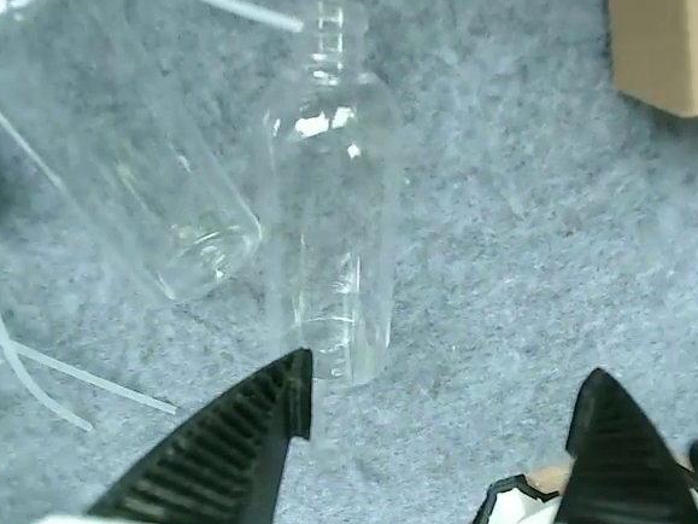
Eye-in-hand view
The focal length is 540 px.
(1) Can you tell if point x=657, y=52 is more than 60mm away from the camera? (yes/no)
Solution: Yes.
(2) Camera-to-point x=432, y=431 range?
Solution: About 235mm.
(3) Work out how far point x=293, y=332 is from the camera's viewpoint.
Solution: About 209mm.
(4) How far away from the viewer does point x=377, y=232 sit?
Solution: About 190mm.
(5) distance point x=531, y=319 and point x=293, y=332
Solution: About 92mm.
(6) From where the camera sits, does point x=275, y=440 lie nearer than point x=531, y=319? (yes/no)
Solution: Yes.
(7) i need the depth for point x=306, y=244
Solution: About 192mm.
